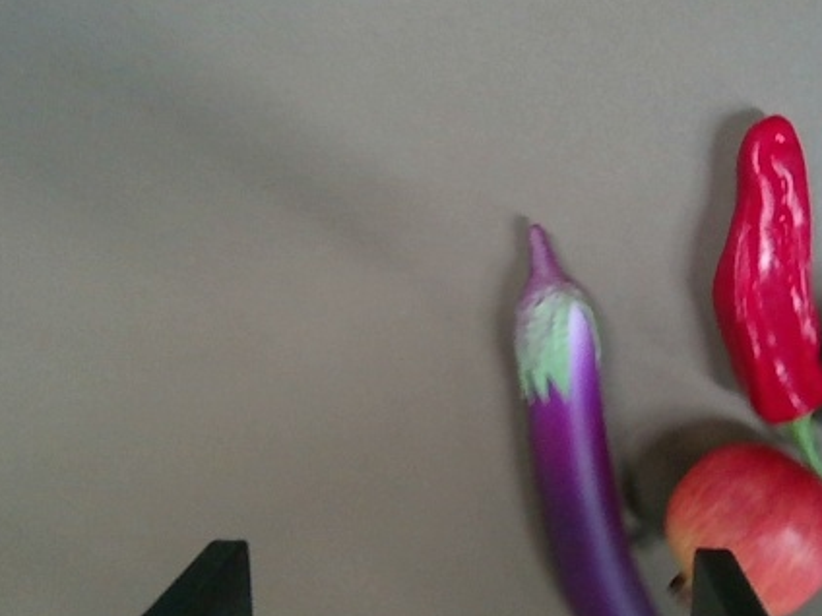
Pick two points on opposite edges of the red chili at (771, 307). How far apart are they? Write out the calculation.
True span ≈ 13.7 cm
Edge pixels: (744, 140), (793, 437)
Span in the image = √((793 − 744)² + (437 − 140)²) = 301 px
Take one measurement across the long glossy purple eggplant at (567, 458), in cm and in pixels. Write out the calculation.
True span ≈ 3.5 cm
Edge pixels: (535, 466), (607, 450)
Span in the image = √((607 − 535)² + (466 − 450)²) = 74 px
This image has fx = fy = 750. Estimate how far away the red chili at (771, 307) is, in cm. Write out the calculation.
Distance = focal length × true span / span in the image = 750 × 13.7 / 301 = 34.1 cm
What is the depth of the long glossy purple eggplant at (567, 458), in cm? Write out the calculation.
Distance = focal length × true span / span in the image = 750 × 3.5 / 74 = 35.5 cm
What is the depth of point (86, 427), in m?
0.385
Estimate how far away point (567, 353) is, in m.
0.331
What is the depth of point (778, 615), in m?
0.333
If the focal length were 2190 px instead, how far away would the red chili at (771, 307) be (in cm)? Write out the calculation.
Distance = focal length × true span / span in the image = 2190 × 13.7 / 301 = 99.7 cm
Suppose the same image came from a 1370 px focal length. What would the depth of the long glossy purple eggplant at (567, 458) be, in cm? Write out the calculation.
Distance = focal length × true span / span in the image = 1370 × 3.5 / 74 = 64.8 cm
